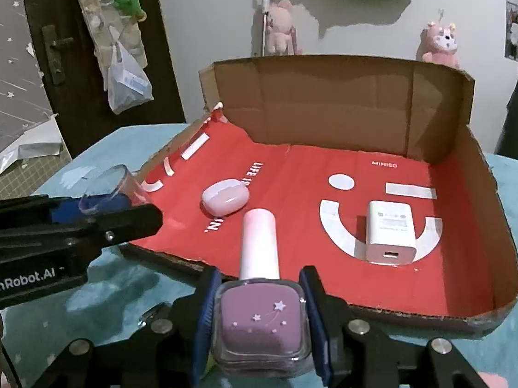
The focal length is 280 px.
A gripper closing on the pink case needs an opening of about 55 mm.
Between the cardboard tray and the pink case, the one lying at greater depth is the pink case.
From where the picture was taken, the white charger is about 228 mm away.
